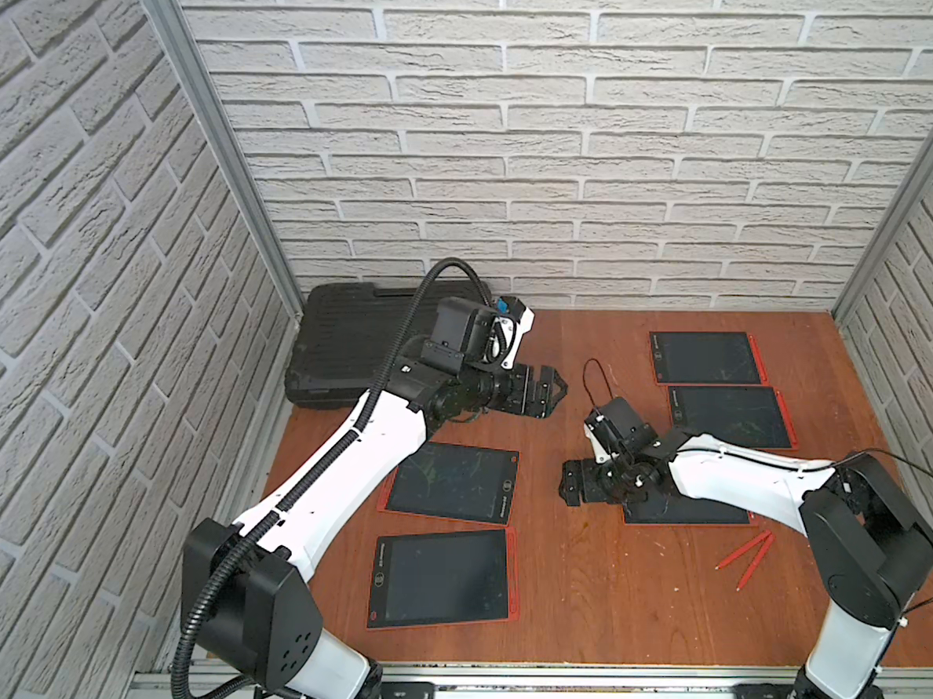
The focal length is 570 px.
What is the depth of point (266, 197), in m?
1.05
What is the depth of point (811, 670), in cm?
64.9
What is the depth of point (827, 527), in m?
0.48
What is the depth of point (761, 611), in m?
0.84
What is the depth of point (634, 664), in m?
0.80
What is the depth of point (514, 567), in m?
0.88
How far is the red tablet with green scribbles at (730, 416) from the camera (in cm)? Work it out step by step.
Opposite edges: (670, 416), (791, 416)
True size ≈ 22.7 cm
Size in pixels = 791 − 670 = 121 px
Distance = focal length × true size ÷ size in pixels = 570 × 22.7 ÷ 121 = 106.9 cm
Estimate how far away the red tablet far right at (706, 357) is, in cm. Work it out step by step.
Opposite edges: (651, 357), (761, 357)
True size ≈ 22.4 cm
Size in pixels = 761 − 651 = 110 px
Distance = focal length × true size ÷ size in pixels = 570 × 22.4 ÷ 110 = 116.1 cm
